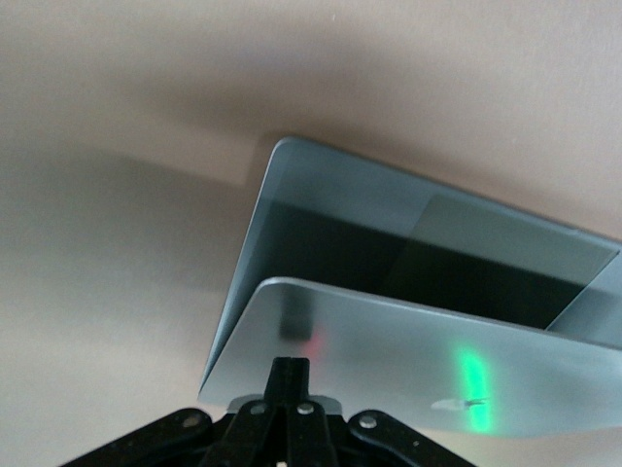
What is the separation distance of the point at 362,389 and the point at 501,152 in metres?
0.154

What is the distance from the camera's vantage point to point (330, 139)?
0.585ft

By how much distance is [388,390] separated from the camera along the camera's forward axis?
227 millimetres

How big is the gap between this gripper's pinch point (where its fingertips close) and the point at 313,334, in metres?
0.023

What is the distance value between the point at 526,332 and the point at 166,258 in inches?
7.29

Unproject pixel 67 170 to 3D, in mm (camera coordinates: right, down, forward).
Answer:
(-115, -31, 175)

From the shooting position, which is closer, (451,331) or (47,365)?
(451,331)

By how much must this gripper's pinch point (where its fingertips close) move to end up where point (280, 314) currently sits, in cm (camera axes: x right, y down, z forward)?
(-0.4, -2.9, 0.1)

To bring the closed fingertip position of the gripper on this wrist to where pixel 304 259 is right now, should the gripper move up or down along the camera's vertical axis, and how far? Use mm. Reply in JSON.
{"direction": "up", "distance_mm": 50}

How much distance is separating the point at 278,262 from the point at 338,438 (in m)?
0.114

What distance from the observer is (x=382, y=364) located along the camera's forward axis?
0.199 m

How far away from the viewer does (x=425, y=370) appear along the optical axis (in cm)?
20.5

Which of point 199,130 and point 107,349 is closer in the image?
point 199,130

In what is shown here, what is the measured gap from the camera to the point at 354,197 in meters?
0.193

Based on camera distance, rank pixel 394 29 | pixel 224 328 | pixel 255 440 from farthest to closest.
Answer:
pixel 224 328 → pixel 394 29 → pixel 255 440

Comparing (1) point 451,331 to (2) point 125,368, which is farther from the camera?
(2) point 125,368

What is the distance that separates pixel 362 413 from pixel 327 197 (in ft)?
0.356

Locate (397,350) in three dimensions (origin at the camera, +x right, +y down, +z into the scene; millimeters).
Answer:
(41, 56, 187)

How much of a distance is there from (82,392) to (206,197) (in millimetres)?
189

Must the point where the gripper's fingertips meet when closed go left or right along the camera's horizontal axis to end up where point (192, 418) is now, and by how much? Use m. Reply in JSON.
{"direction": "left", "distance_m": 0.025}

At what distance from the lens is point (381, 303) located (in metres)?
0.155

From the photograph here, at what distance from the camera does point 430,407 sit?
0.253 m

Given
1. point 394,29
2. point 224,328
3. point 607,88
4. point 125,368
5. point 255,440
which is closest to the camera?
point 255,440

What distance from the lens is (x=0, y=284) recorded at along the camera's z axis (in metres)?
0.207

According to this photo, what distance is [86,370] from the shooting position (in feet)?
0.833

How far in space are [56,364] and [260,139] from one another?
0.685ft

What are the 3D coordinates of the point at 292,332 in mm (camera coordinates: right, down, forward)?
(-10, 44, 175)
